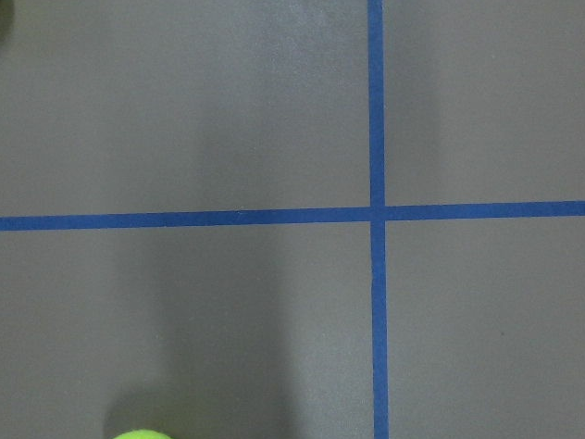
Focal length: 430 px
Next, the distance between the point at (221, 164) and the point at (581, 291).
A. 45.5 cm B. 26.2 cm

B. 26.2 cm

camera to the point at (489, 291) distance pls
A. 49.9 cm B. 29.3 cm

B. 29.3 cm

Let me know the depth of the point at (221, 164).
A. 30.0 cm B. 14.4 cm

A. 30.0 cm

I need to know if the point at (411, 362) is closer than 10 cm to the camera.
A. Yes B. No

B. No

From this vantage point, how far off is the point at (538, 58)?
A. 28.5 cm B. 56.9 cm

A. 28.5 cm

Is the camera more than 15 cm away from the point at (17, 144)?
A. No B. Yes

B. Yes

